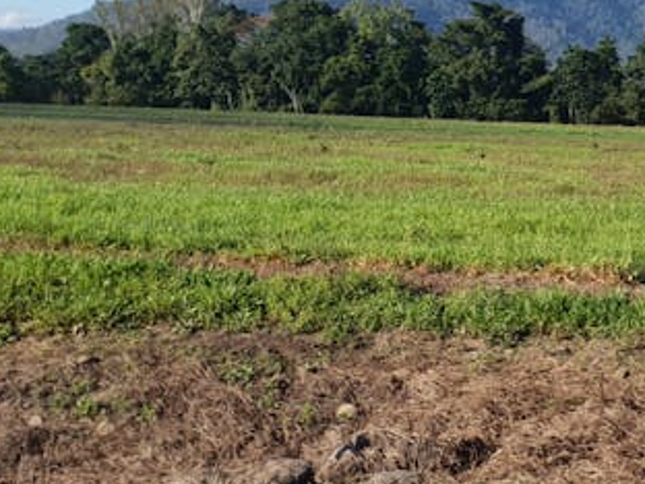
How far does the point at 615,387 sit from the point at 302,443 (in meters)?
1.63

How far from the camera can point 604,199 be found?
2162 cm

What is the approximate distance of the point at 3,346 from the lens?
9.47 m

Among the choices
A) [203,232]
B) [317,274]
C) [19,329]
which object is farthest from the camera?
[203,232]

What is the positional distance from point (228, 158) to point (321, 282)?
20.4 meters

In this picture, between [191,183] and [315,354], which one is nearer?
[315,354]

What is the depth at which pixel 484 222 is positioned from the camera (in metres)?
16.4

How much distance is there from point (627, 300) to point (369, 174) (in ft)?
55.4

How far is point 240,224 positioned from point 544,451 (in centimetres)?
883

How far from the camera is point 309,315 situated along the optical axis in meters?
9.61

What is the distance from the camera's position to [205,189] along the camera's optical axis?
21486mm

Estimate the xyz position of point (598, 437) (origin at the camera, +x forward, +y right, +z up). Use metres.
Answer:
(7.09, 1.28, -0.91)

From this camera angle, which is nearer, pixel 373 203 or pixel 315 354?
pixel 315 354

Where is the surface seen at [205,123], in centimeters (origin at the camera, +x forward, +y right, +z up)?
(5139, -369, 381)

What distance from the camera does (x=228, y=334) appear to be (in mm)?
9281

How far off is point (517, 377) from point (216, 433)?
63.7 inches

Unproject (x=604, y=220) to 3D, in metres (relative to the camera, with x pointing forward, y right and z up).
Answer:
(16.96, 3.12, 0.25)

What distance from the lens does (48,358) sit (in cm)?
892

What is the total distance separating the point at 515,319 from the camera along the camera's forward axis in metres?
9.49

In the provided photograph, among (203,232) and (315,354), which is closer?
(315,354)

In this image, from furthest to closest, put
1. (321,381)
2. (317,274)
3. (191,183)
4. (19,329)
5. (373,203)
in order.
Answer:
(191,183) > (373,203) > (317,274) > (19,329) > (321,381)

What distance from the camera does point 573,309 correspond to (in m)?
9.65

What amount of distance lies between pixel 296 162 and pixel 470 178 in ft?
16.1
